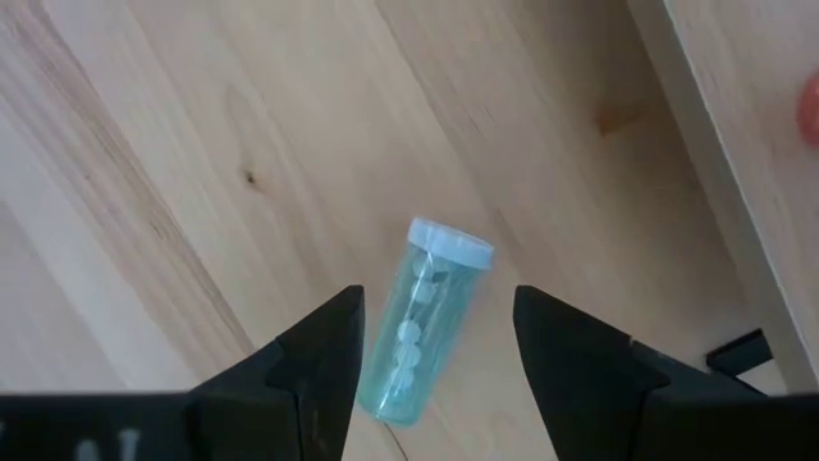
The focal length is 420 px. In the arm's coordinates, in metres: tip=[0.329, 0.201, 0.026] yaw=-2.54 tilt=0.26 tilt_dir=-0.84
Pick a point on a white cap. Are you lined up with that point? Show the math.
White cap: pixel (449, 243)
Where the gripper would land: (441, 285)
Gap right in the picture ≈ 0.003 m
Gap up in the picture ≈ 0.013 m
Picture right, in the arm's axes = (cos(yaw), sin(yaw)) = (cos(-2.54), sin(-2.54)) = (-0.824, -0.566)
Picture up, in the arm's axes = (-sin(yaw), cos(yaw)) = (0.566, -0.824)
Move = gap right × picture right + gap up × picture up = 0.003 × (-0.824, -0.566) + 0.013 × (0.566, -0.824) = (0.005, -0.012) m
New position = tip + move = (0.329, 0.201) + (0.005, -0.012) = (0.334, 0.189) m
Distance to move = √(0.005² + (-0.012)²) = 0.013 m
Lined up (within 0.02 m)? 0.013 < 0.02, so yes
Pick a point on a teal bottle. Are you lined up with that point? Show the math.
Teal bottle: pixel (420, 324)
Where the gripper would land: (441, 285)
Gap right in the picture ≈ -0.006 m
Gap up in the picture ≈ -0.014 m
Picture right, in the arm's axes = (cos(yaw), sin(yaw)) = (cos(-2.54), sin(-2.54)) = (-0.824, -0.566)
Picture up, in the arm's axes = (-sin(yaw), cos(yaw)) = (0.566, -0.824)
Move = gap right × picture right + gap up × picture up = -0.006 × (-0.824, -0.566) + (-0.014) × (0.566, -0.824) = (-0.003, 0.015) m
New position = tip + move = (0.329, 0.201) + (-0.003, 0.015) = (0.326, 0.216) m
Distance to move = √((-0.003)² + 0.015²) = 0.015 m
Lined up (within 0.02 m)? 0.015 < 0.02, so yes
